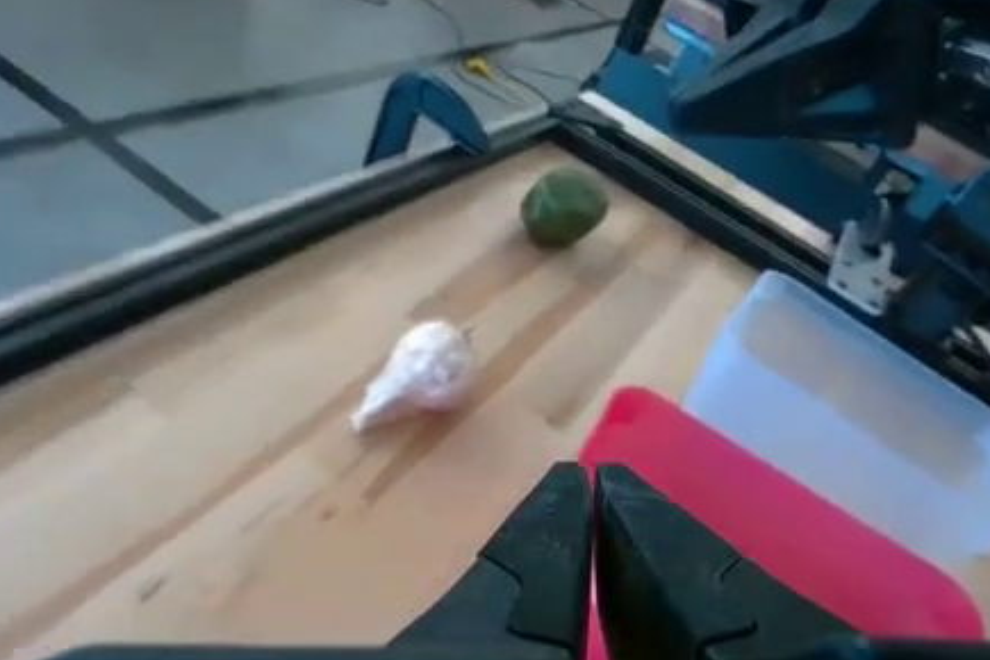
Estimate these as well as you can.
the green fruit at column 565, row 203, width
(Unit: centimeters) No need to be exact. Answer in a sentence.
To fit around the green fruit at column 565, row 203, the fingers should spread 6 cm.

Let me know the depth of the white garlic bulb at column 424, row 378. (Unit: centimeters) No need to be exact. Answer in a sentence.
The distance between the lens and the white garlic bulb at column 424, row 378 is 35 cm.

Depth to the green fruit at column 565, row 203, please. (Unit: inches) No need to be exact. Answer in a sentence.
The z-distance from the camera to the green fruit at column 565, row 203 is 21 in.

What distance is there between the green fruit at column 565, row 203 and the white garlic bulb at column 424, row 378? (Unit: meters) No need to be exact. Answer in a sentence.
A straight line from the green fruit at column 565, row 203 to the white garlic bulb at column 424, row 378 would be 0.22 m long.

